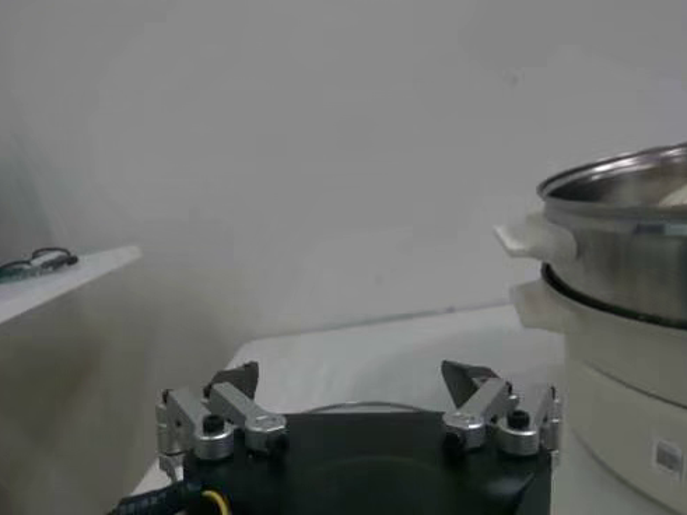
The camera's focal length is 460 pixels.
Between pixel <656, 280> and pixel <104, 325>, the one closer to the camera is pixel <656, 280>.
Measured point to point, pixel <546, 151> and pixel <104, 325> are 788 millimetres apart.
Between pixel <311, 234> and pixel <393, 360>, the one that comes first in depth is pixel <393, 360>.
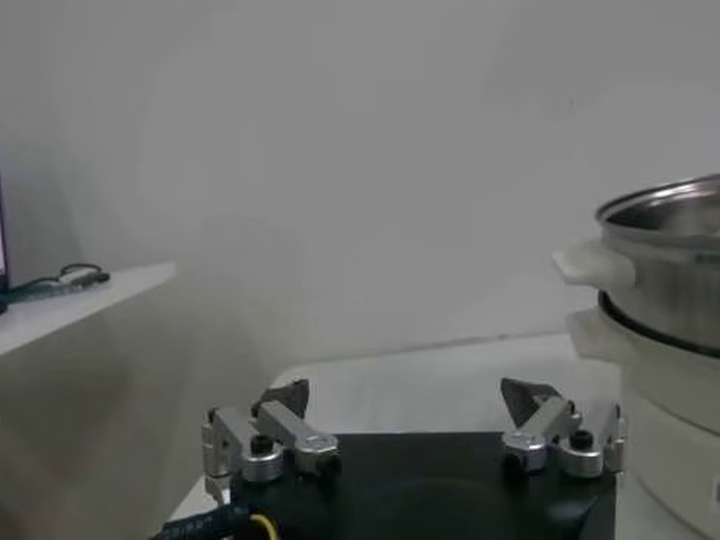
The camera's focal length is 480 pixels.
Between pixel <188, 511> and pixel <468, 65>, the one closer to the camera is pixel <188, 511>.
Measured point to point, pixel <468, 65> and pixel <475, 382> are 422 millimetres apart.
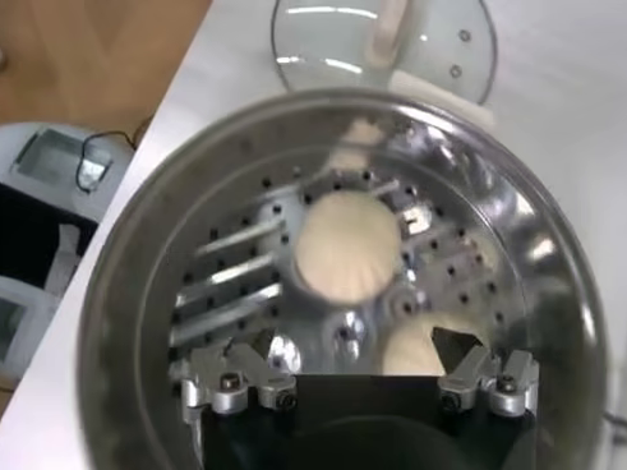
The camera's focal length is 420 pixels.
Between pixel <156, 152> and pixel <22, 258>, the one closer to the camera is pixel <156, 152>.
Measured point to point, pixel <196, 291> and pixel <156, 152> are 239 millimetres apart.
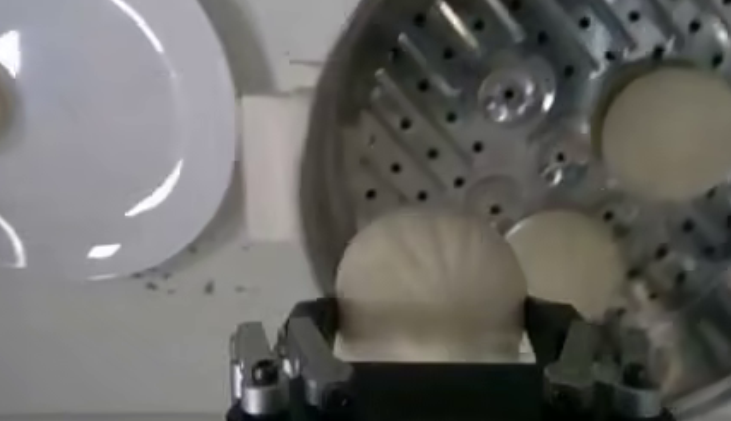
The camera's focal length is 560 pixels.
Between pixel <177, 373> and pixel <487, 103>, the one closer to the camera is pixel <487, 103>.
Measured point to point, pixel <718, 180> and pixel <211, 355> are 487 millimetres apart.
